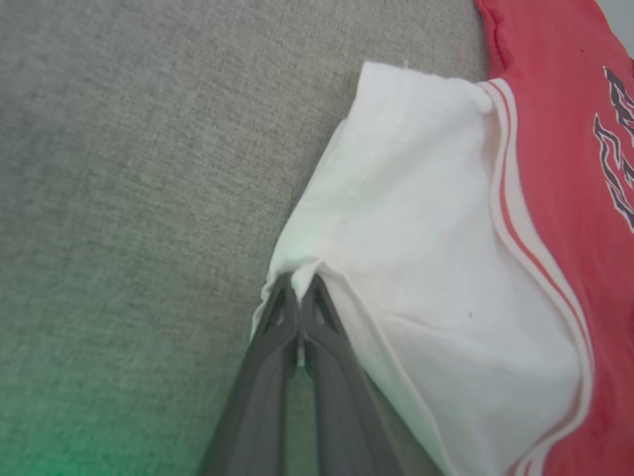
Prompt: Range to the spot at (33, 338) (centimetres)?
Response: Approximately 6.5 centimetres.

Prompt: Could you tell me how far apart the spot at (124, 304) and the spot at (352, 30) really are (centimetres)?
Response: That's roughly 11.2 centimetres.

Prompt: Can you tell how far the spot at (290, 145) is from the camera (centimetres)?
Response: 9.4 centimetres or so.

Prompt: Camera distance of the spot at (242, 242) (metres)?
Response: Around 0.085 metres.

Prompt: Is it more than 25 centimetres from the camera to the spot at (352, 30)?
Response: Nope.

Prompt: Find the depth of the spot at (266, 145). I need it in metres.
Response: Its depth is about 0.091 metres.

